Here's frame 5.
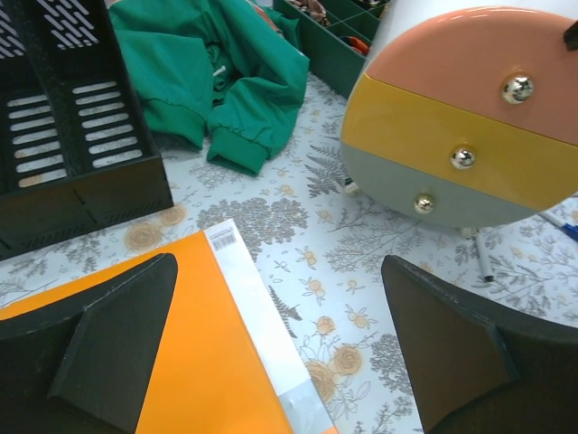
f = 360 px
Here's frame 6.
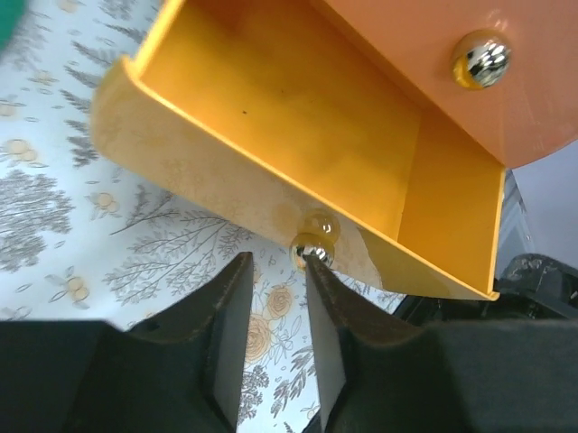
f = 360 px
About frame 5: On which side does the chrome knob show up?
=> right
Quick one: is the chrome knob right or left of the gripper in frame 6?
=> right
